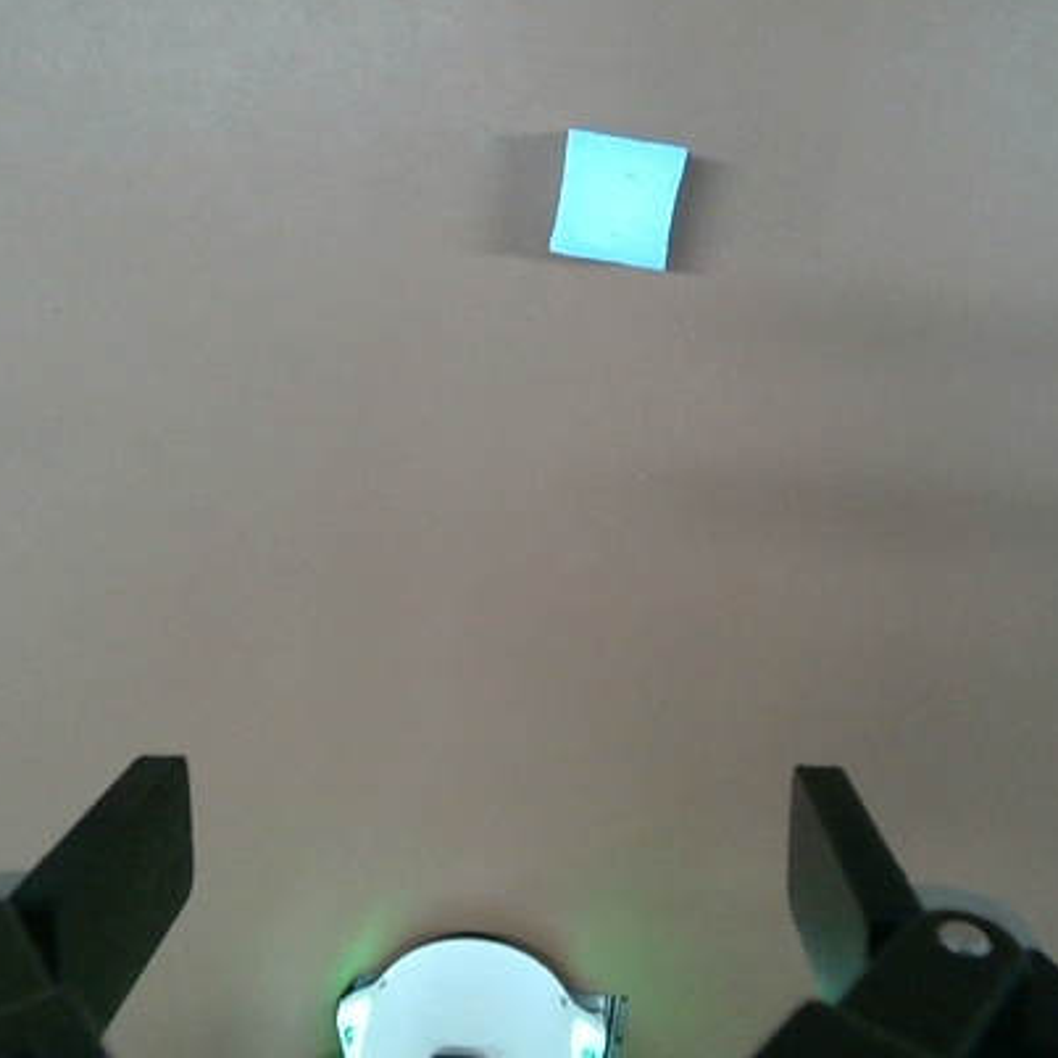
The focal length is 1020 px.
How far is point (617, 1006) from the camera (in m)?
0.719
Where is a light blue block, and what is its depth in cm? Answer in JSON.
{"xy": [619, 182], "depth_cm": 50.9}
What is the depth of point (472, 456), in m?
0.611
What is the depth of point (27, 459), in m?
0.621
